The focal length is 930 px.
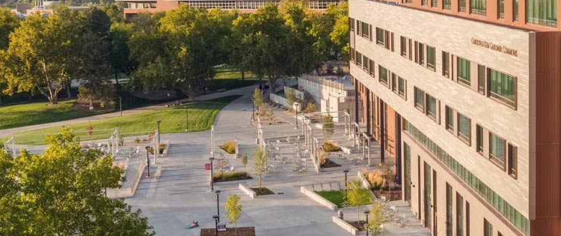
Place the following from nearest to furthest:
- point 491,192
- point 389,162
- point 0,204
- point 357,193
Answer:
point 0,204 < point 491,192 < point 357,193 < point 389,162

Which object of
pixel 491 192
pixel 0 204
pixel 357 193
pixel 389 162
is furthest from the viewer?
pixel 389 162

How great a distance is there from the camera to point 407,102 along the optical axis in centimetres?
4805

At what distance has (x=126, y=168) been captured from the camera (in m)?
65.6

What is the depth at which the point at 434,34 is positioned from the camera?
40.4 m

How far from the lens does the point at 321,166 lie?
6398 cm

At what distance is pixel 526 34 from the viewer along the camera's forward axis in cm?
2874

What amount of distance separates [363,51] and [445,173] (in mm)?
20894

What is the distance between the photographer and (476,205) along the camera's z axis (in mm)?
36333

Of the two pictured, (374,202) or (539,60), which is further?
(374,202)

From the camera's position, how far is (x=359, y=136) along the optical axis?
227 feet

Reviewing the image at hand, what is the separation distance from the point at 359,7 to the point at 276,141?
52.7 ft

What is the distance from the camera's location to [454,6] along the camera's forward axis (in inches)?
1661

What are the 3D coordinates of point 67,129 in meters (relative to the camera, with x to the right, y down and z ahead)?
(-7.92, 0.42, 35.02)

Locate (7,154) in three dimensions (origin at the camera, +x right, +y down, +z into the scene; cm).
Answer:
(-843, 114, 2917)

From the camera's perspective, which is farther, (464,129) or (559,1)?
(464,129)

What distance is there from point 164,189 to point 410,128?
699 inches

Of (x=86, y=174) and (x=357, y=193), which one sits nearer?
(x=86, y=174)

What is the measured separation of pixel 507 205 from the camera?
32721 millimetres

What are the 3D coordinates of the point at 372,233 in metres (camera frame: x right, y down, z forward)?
(4.37, 5.44, 43.62)

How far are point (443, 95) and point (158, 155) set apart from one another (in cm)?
3509

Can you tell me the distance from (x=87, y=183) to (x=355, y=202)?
76.2 ft

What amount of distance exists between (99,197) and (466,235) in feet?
54.6
